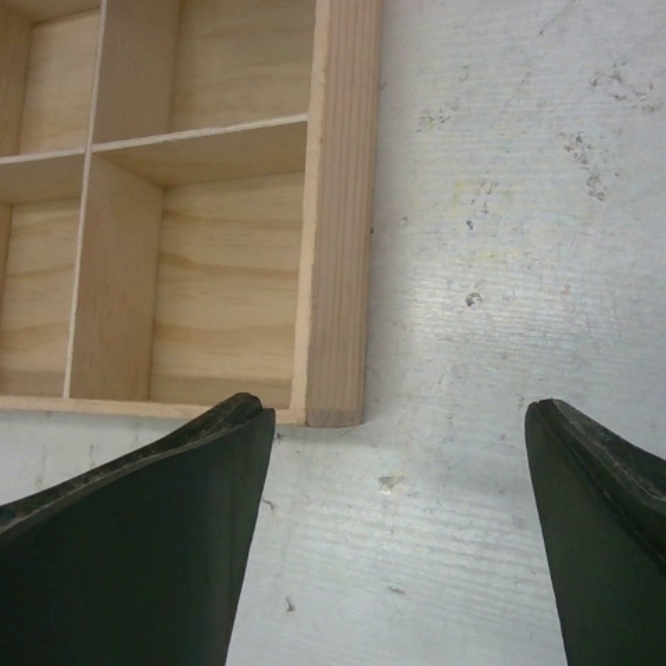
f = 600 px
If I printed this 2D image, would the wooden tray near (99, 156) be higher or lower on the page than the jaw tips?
The wooden tray near (99, 156) is higher in the 2D image.
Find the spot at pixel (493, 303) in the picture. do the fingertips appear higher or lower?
The fingertips are lower in the picture.
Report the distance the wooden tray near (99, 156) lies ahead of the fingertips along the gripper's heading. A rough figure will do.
It's 14 centimeters.
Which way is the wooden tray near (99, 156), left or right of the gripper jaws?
From what I can see, left.
